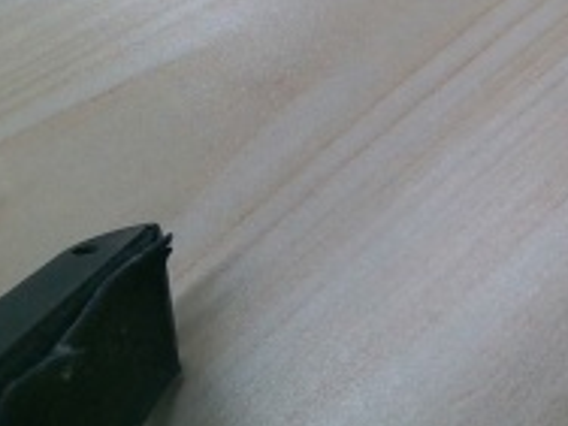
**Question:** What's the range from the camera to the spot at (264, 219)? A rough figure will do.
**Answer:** Approximately 12 cm

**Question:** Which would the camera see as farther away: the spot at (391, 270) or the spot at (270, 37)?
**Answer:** The spot at (270, 37)

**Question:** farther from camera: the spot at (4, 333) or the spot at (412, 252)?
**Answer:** The spot at (412, 252)

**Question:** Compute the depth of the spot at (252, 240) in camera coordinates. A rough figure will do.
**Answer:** Approximately 12 cm

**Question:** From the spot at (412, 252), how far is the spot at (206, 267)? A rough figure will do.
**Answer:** Approximately 4 cm

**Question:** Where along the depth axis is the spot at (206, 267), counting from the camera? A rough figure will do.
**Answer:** Approximately 12 cm

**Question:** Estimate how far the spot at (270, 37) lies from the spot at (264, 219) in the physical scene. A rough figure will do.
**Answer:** Approximately 4 cm

